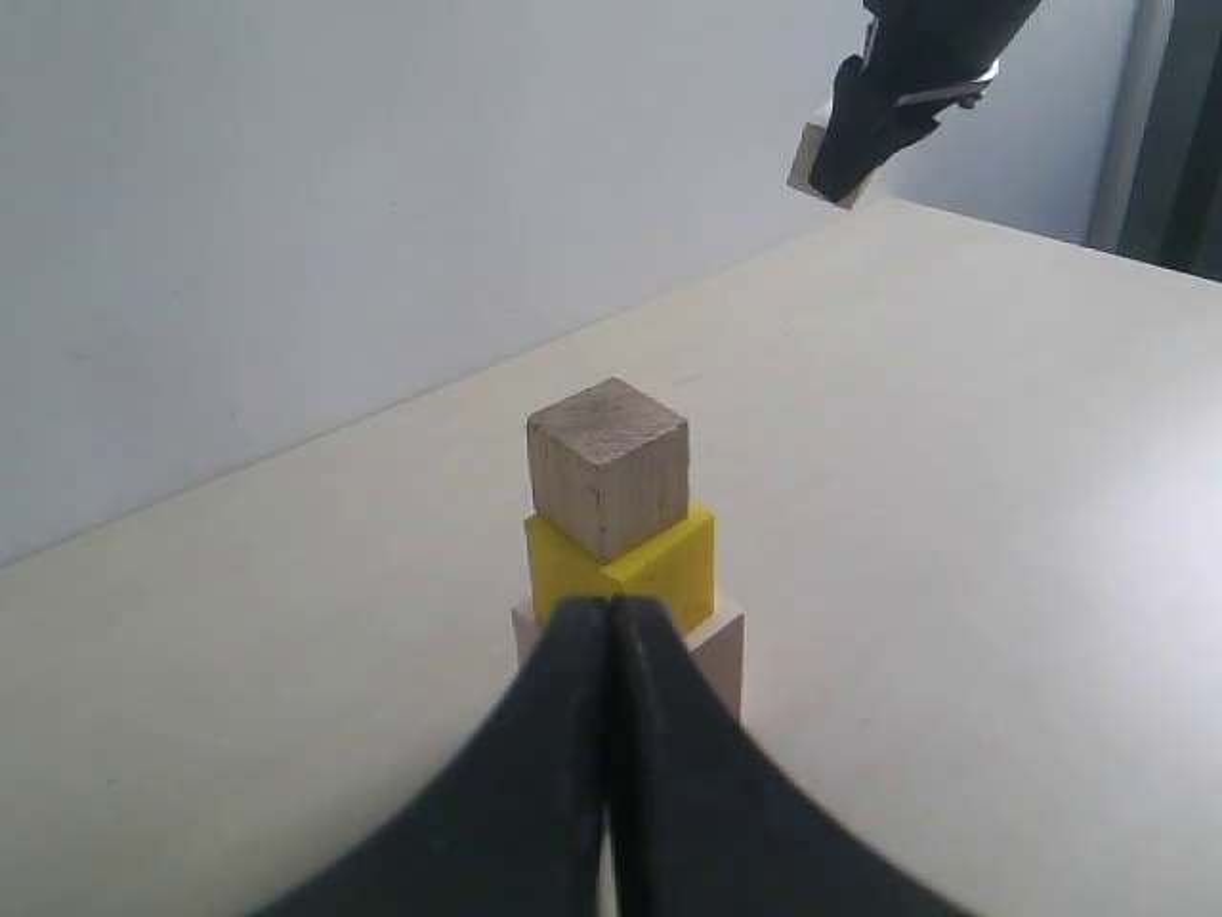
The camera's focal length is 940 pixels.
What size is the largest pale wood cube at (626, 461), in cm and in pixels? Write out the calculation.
Physical span ~ 7.6 cm
Edges: (534, 505), (688, 432)
Apparent span = sqrt((688 - 534)**2 + (505 - 432)**2) = 170 px
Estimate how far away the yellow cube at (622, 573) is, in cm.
42.6
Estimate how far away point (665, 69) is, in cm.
82.4
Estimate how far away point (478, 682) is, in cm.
51.9
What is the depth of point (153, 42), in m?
0.567
